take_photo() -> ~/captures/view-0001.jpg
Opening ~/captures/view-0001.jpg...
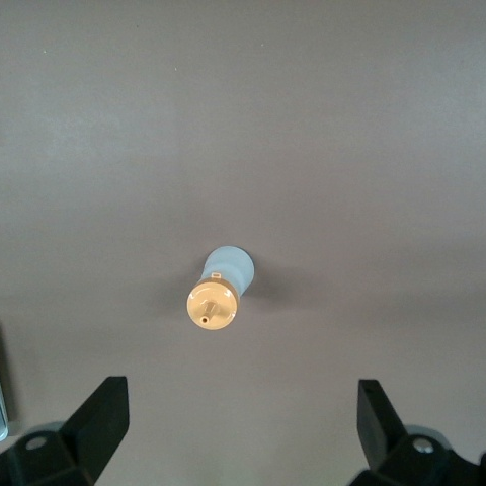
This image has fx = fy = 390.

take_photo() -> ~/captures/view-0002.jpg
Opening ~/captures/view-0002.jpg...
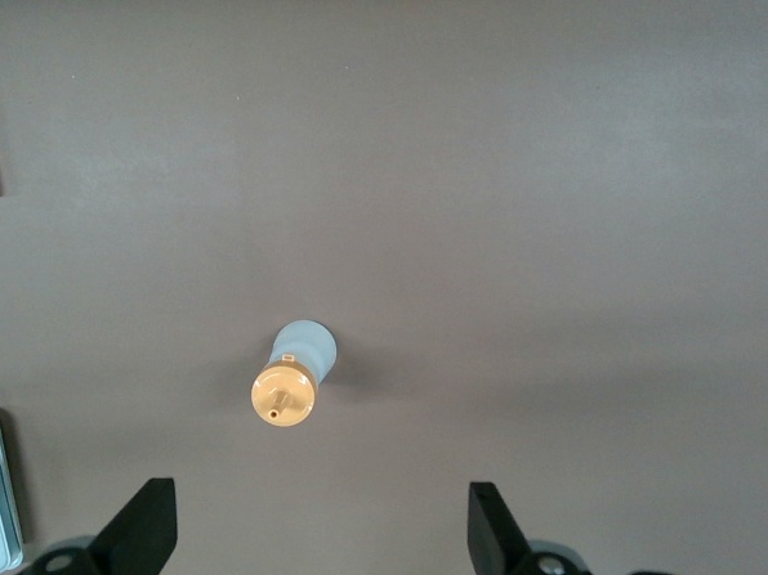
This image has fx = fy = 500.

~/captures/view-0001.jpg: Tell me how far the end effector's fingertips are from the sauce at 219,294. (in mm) 250 mm
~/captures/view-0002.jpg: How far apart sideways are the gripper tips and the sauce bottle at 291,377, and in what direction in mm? left: 42 mm
